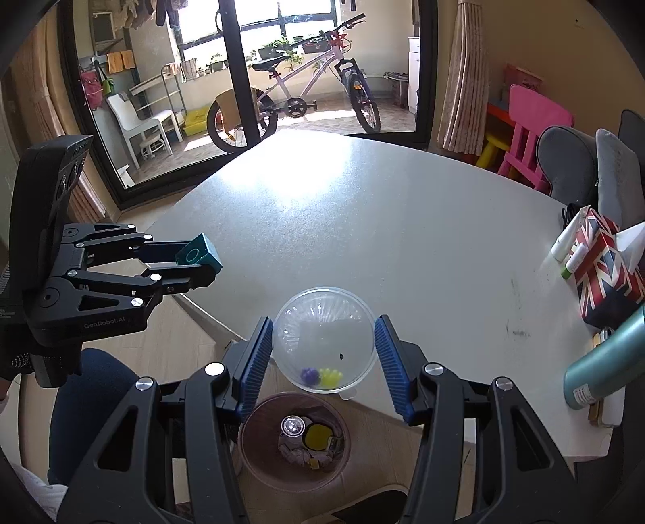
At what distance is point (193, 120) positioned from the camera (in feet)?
7.393

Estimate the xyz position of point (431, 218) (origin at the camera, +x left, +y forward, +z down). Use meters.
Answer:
(-0.171, 0.358, -0.067)

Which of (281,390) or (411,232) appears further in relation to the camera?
(281,390)

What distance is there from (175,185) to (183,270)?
160.9cm

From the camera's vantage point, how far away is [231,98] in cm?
126.1

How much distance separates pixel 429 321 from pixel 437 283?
0.054 metres

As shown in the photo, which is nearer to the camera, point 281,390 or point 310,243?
point 310,243

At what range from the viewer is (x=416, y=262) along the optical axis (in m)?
0.306

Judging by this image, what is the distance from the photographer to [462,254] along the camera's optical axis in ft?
1.002

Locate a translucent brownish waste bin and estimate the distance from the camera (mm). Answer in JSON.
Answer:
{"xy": [258, 464], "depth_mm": 366}

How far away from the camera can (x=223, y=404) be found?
0.064 m

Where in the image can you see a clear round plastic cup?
[323,339]

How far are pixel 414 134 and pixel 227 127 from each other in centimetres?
125.3

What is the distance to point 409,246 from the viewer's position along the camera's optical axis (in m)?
0.324

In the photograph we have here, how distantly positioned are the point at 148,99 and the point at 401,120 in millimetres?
2783

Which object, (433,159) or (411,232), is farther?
(433,159)

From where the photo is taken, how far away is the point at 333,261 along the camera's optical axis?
1.045 feet

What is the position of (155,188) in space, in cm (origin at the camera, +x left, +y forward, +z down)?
(114.9, 137.7, -50.6)

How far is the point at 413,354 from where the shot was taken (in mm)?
87
